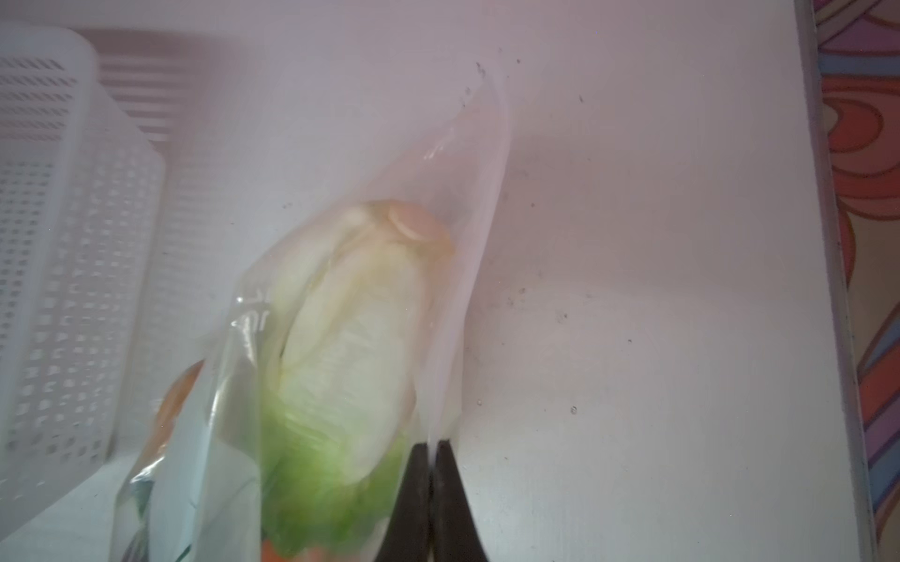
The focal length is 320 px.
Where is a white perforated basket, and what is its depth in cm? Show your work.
Position in the image: (82, 166)
Edge pixels: (82, 39), (82, 480)
Span in pixels = 480 − 39 = 441 px
True span ≈ 31.3 cm
Distance from the camera = focal length × true span / span in pixels = 320 × 31.3 / 441 = 22.7 cm
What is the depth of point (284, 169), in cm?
31.0
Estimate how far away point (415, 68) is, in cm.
32.2
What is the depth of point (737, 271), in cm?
27.1
